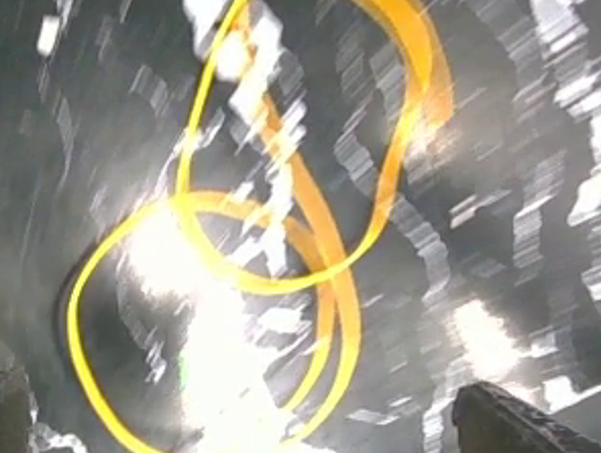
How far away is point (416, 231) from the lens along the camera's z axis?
304mm

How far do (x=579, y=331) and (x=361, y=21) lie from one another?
0.151 metres

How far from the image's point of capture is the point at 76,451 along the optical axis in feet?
0.859

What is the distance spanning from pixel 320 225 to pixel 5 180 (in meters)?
0.110

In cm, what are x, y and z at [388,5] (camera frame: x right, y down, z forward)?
(3.2, -8.1, 30.2)

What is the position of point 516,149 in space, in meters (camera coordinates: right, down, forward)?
(0.084, -0.029, 0.318)

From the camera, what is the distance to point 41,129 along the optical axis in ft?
0.858

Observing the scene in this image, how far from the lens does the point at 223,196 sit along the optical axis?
0.280m

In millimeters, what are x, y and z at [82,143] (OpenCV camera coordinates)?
(-73, -27, 265)

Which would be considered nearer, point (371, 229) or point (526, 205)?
point (371, 229)

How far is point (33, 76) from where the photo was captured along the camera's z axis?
10.27 inches

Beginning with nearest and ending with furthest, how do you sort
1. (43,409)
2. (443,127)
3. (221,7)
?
1. (43,409)
2. (221,7)
3. (443,127)

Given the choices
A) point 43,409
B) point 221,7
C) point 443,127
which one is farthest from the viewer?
point 443,127

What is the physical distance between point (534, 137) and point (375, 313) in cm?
9.5

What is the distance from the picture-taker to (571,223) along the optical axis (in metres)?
0.325

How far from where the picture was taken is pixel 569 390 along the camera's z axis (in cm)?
32.5

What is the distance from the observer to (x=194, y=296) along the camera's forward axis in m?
0.276

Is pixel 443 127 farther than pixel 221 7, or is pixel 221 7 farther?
pixel 443 127

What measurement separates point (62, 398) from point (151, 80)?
4.42 inches

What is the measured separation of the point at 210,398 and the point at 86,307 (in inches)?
2.14

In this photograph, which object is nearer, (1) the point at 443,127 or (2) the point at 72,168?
(2) the point at 72,168

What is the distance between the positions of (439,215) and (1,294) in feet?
0.530

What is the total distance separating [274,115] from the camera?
0.940 feet
